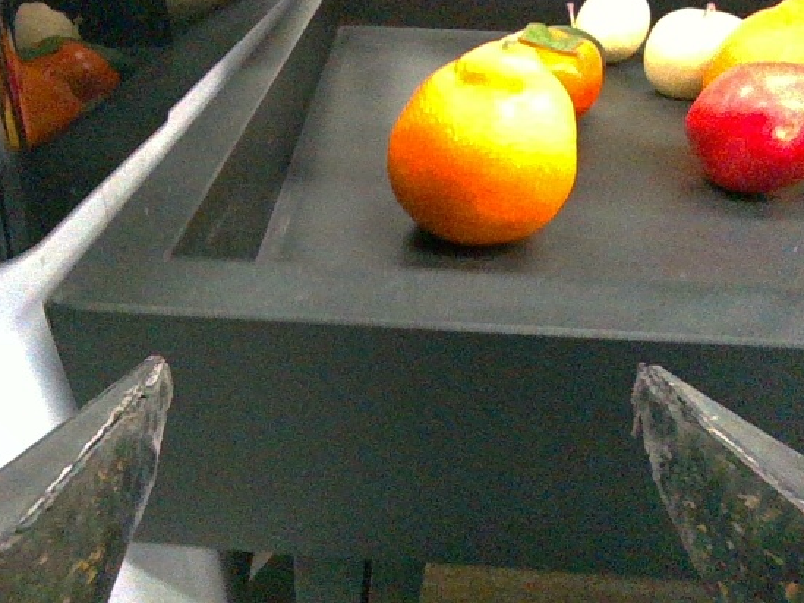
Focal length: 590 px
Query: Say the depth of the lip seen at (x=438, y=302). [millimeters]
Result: About 162 mm.
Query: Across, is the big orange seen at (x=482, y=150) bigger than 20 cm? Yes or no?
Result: No.
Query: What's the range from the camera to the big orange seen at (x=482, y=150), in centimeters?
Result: About 24.3 cm.
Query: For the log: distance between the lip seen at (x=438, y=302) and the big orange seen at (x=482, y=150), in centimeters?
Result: About 10.4 cm.
